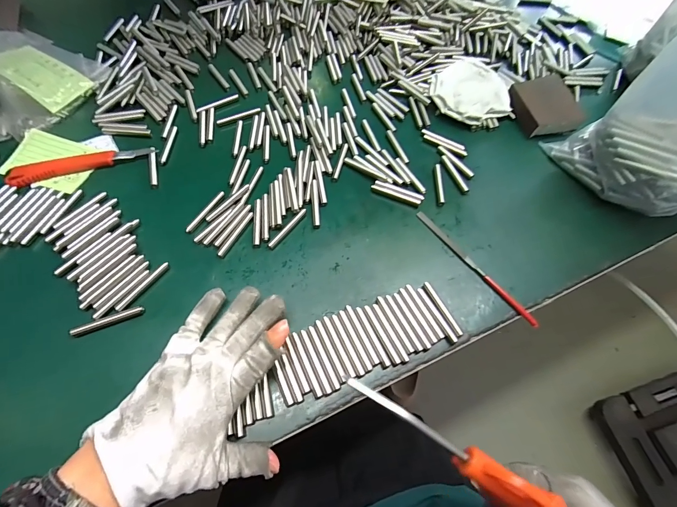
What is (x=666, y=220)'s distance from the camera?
382 mm

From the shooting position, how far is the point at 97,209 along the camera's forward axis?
1.131ft

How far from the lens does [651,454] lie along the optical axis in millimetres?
889

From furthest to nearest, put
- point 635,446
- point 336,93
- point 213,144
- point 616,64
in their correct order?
point 635,446, point 616,64, point 336,93, point 213,144

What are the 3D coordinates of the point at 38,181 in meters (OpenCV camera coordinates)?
(-0.333, -0.079, 0.361)

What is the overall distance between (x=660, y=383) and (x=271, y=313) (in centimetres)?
140.4

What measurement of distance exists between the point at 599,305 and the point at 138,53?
149.2cm

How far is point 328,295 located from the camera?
31.6 cm

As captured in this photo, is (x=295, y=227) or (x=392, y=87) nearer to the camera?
(x=295, y=227)

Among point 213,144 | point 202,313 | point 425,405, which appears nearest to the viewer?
point 202,313

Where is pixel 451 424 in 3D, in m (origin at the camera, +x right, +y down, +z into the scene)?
(0.437, 0.664, 1.257)

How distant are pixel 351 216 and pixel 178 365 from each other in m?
0.217

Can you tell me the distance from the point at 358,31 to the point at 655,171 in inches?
17.43

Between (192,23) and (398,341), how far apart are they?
0.565m

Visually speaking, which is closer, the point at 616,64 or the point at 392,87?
the point at 392,87

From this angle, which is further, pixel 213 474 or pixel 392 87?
pixel 392 87

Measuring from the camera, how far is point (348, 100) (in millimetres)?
449

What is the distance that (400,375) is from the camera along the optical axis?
0.282m

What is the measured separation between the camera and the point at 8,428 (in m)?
0.297

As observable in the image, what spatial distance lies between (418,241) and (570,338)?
1328 millimetres

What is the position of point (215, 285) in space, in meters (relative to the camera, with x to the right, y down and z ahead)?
(-0.120, 0.031, 0.319)

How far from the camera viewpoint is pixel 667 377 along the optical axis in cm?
103.3

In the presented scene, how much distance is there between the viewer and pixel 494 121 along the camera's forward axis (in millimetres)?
439
